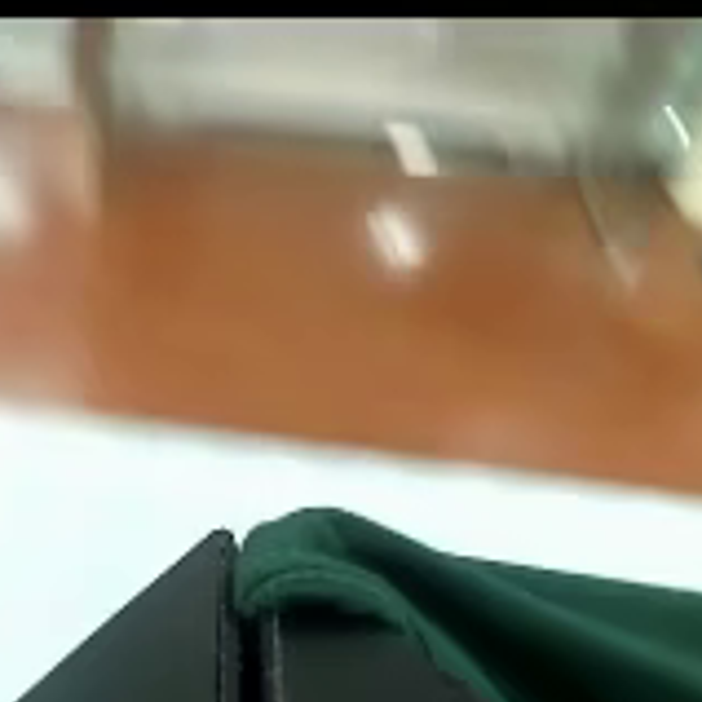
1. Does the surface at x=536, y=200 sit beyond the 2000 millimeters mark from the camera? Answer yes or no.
no
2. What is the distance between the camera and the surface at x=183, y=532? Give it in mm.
About 756 millimeters from the camera.
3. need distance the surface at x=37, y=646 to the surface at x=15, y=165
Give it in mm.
Estimated: 614 millimeters.
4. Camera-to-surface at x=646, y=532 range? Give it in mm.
Maybe 856 millimeters.
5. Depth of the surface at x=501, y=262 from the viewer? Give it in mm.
Approximately 1128 millimeters.
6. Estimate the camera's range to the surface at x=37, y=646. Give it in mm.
I'd say 653 millimeters.
